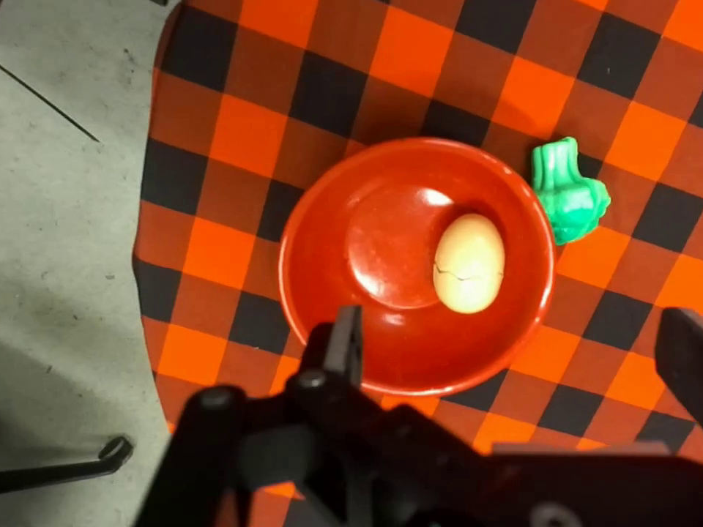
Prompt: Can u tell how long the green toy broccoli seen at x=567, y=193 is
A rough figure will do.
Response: 0.06 m

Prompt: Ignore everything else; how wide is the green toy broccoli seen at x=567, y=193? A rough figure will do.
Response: 0.03 m

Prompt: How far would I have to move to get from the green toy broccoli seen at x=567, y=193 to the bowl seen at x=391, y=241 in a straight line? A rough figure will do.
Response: 0.12 m

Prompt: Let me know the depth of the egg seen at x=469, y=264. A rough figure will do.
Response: 0.33 m

